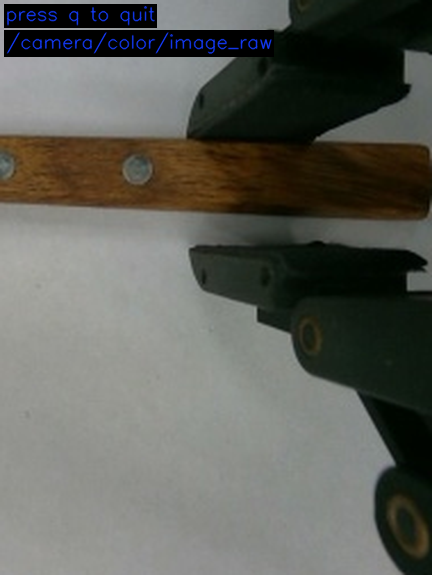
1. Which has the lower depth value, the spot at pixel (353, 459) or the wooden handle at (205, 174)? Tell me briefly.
The wooden handle at (205, 174) is closer to the camera.
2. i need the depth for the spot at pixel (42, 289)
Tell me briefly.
The depth is 10.8cm.
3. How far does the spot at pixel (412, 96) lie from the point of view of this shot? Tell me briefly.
Around 11.0cm.
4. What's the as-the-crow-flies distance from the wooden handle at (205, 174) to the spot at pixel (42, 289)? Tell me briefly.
Around 4.7cm, point to point.
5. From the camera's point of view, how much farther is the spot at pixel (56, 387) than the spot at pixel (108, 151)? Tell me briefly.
Roughly 2.5cm farther from the camera.
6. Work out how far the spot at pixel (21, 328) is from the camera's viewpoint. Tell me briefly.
Depth: 10.9cm.
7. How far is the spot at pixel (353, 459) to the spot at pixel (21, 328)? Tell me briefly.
I get 8.0cm.
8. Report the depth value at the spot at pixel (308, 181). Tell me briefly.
Approximately 8.8cm.
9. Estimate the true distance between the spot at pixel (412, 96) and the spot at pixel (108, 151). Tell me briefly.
Best guess: 7.1cm.
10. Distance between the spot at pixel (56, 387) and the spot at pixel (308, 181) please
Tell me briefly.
Roughly 7.0cm in a straight line.
